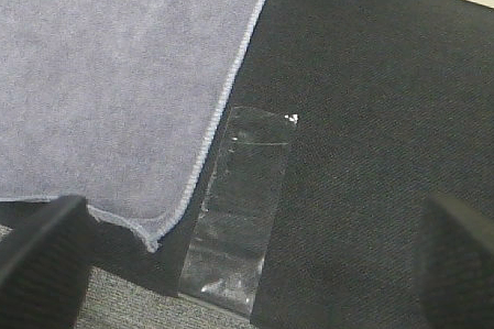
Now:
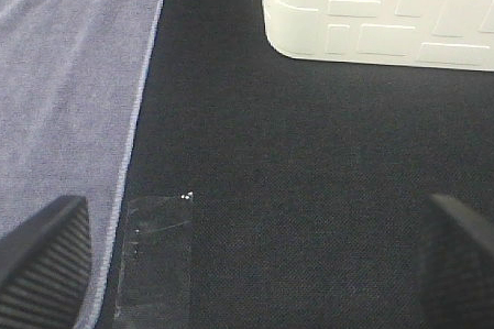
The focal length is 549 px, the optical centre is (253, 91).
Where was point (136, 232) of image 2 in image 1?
[234, 140]
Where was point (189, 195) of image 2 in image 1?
[294, 117]
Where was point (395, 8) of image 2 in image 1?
out of view
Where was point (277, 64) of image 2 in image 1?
out of view
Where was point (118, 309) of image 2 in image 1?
[203, 211]
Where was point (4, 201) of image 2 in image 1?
[114, 75]
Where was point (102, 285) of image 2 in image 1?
[192, 184]
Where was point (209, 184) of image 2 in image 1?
[317, 111]
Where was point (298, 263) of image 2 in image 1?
[393, 219]
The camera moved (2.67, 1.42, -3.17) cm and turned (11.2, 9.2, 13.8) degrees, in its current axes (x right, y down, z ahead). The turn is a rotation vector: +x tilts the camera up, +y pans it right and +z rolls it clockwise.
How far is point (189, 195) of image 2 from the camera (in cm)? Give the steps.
In image 1: (294, 117)
Lens distortion: small
With the camera's turn undone = (294, 117) rotated by (-11.2, -9.2, -13.8) degrees = (225, 226)
Disparity in x = 225 - 189 = 36 px
Pixels from centre = 225 - 253 = -28 px
Depth = (focal length * move right - pixels from centre * move ahead) / disparity = (549 * 2.67 - (-28) * (-3.17)) / 36 = (1465.83 - 88.76) / 36 = 1377.07 / 36 = 38.3 cm
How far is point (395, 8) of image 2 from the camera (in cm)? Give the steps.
In image 1: out of view, so can't triangulate
Depth by eye ~ 40.3 cm
